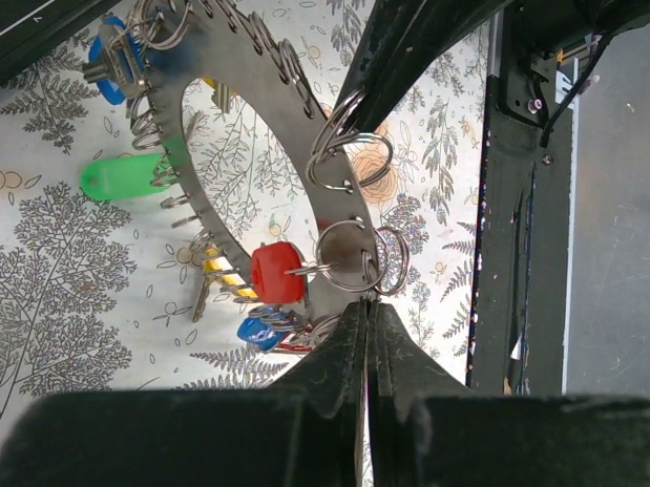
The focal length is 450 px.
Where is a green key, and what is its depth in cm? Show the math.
Position in the image: (117, 178)
Edge pixels: (80, 183), (152, 174)
Span in the image = √((152 − 80)² + (183 − 174)²) = 73 px
True span ≈ 3.8 cm
Depth = focal length × true span ÷ span in the image = 450 × 3.8 ÷ 73 = 23.4 cm
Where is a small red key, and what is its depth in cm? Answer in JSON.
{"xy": [277, 286], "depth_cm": 16.8}
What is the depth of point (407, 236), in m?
0.36
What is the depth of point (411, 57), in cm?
10.1
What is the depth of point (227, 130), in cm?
28.5
